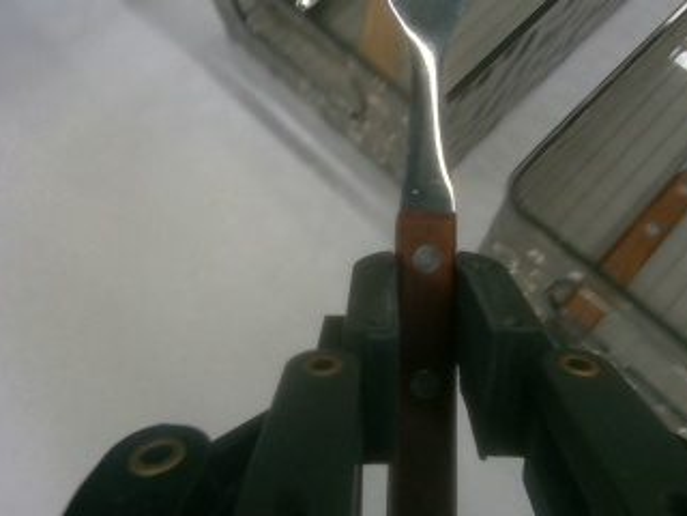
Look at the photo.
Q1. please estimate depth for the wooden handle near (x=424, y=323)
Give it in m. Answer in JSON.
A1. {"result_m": 0.087}

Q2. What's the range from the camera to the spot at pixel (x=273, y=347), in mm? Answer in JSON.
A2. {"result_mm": 213}

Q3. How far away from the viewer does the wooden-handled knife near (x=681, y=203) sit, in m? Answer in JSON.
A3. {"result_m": 0.202}

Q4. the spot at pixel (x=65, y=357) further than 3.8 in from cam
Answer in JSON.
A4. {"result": true}

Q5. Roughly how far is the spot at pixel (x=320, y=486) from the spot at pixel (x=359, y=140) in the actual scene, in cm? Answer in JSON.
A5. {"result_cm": 19.6}

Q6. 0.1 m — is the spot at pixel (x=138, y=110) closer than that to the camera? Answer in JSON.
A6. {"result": false}

